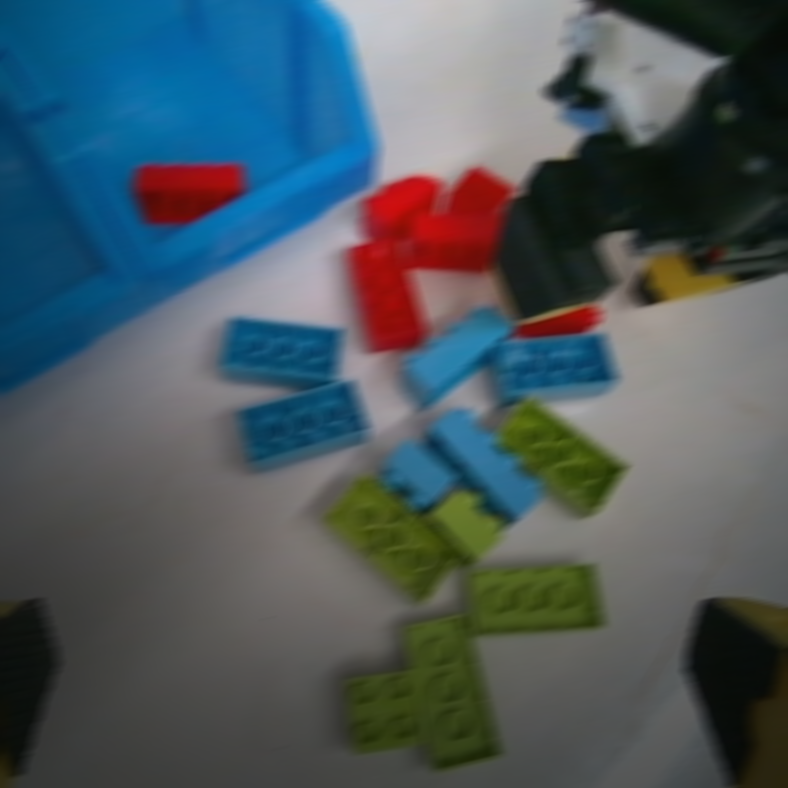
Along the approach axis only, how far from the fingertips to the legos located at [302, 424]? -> Approximately 238 mm
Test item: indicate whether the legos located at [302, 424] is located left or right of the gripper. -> Left
